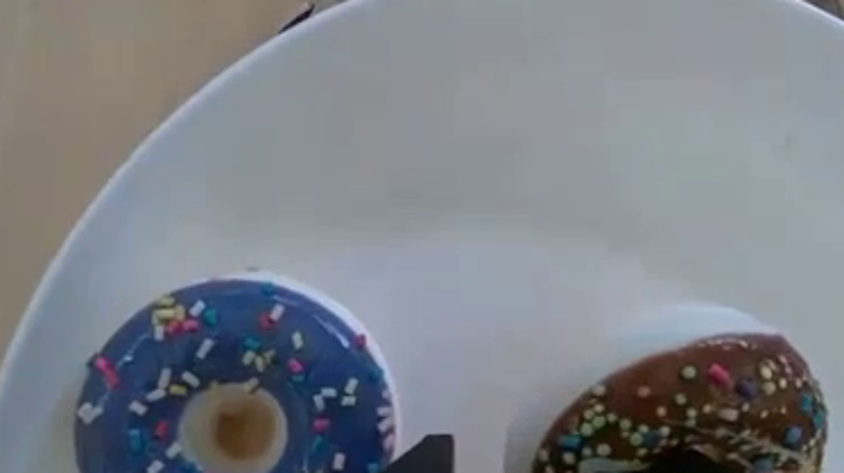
In the photo, does the small chocolate donut at x=718, y=399 appear to the left of the hand? nope
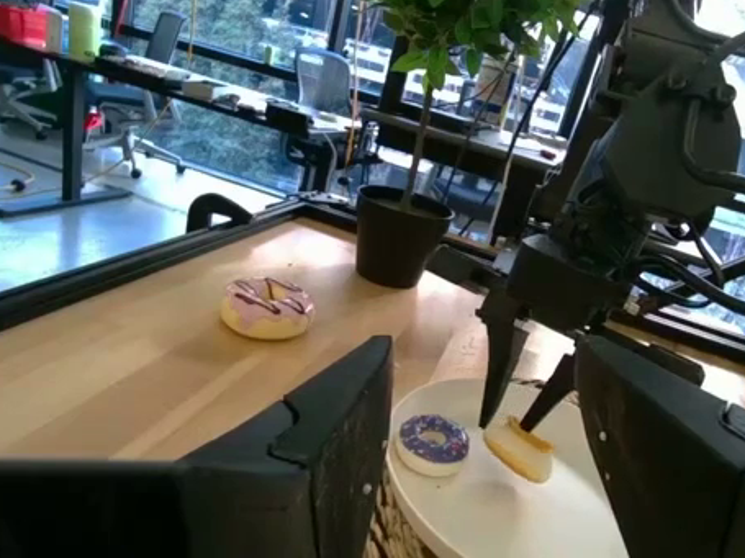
In the photo, does the donut at x=267, y=306 appear to the left of the hand? yep
